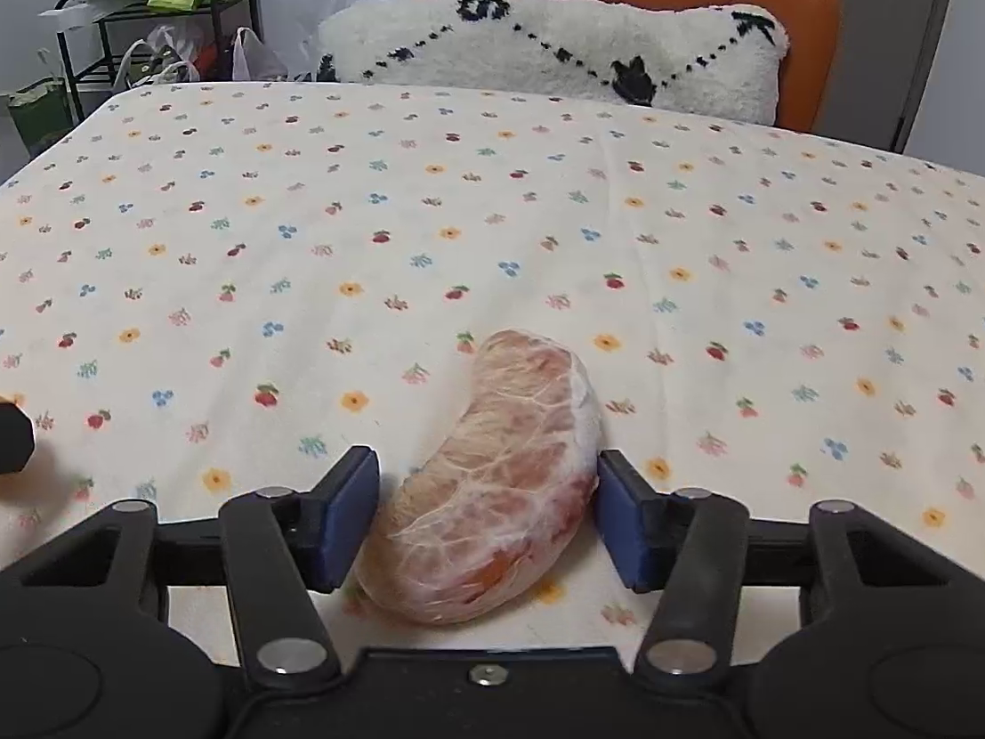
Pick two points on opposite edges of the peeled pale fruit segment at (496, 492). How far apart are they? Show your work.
Actual size ≈ 3.3 cm
Edge pixels: (435, 453), (569, 538)
Size in the image = √((569 - 435)² + (538 - 453)²) = 159 px
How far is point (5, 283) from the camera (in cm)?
22.2
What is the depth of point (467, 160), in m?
0.296
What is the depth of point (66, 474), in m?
0.159
